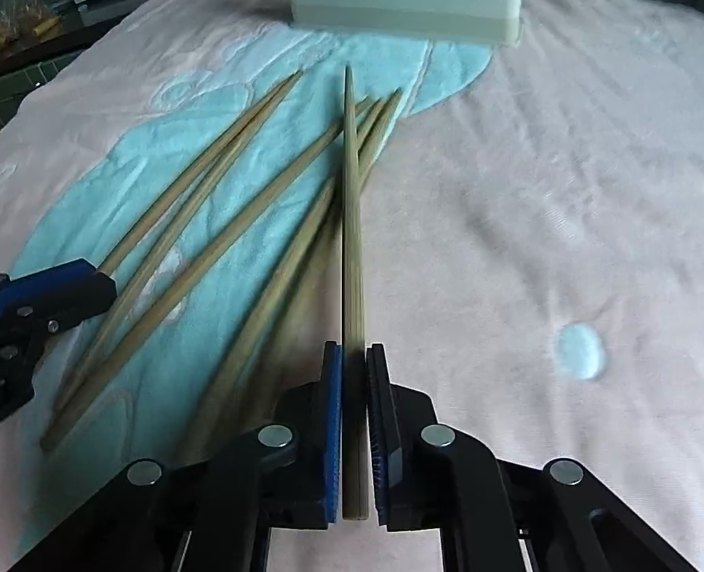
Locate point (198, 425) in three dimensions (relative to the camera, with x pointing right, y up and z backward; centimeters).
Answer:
(-5.4, -5.0, -13.7)

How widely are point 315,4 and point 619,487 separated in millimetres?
360

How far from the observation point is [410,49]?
0.855 feet

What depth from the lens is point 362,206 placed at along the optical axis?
18.2 centimetres

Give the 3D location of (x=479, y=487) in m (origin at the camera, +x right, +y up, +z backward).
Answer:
(0.022, -0.035, -0.064)

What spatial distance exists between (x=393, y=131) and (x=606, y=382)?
0.517 feet

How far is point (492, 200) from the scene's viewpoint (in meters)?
0.175

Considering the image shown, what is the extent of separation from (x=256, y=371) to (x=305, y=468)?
0.076m

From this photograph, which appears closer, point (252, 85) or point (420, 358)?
point (420, 358)

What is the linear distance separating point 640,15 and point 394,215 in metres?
0.398

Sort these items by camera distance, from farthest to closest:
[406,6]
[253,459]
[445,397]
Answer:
[406,6] → [445,397] → [253,459]

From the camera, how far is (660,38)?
26.3 cm

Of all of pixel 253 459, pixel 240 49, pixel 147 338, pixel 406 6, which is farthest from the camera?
pixel 240 49

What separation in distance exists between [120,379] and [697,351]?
23.1 centimetres

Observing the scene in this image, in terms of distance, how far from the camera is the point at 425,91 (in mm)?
227

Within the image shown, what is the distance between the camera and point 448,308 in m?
0.151

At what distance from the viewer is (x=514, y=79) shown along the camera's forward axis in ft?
0.747

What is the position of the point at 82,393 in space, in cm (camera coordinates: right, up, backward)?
(-11.0, -4.7, -14.4)

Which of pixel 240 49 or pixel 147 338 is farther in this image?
pixel 240 49

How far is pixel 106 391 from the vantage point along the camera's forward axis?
14.7cm

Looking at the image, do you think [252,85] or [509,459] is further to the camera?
[252,85]

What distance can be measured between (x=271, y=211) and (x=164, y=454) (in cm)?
11.4

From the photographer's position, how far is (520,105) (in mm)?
212
